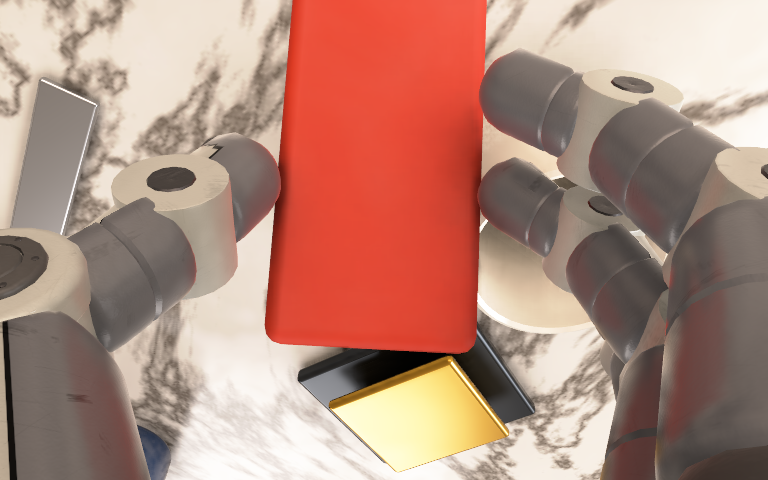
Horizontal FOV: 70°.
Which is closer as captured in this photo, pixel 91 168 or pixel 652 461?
pixel 652 461

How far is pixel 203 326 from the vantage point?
39.2 cm

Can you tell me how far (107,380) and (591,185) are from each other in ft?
0.336

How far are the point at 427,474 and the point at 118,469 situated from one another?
473mm

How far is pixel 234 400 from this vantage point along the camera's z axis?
441 mm

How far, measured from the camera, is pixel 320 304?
0.152 m

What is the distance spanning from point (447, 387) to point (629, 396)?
29.2cm

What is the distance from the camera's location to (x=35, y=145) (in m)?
0.303

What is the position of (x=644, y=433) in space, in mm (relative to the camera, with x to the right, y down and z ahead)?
(41, 30, 87)

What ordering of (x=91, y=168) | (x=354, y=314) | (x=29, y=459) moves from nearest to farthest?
(x=29, y=459), (x=354, y=314), (x=91, y=168)

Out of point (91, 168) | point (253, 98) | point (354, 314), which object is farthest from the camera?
point (91, 168)

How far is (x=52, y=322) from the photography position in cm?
8.8

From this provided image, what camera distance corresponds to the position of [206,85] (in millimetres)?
288

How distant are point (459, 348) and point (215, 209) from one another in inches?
2.97

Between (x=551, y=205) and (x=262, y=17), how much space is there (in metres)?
0.190

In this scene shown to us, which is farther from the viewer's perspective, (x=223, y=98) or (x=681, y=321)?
(x=223, y=98)

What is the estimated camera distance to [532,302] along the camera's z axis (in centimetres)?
27.2

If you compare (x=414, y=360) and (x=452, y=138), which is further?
(x=414, y=360)

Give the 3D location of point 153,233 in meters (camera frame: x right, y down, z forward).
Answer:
(-0.047, -0.001, 0.114)

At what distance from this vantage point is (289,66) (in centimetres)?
16.3

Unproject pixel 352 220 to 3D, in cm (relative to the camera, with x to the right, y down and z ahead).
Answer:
(-0.9, -0.5, 15.6)

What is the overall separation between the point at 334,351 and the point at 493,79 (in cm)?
30.6

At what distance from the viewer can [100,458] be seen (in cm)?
7.3
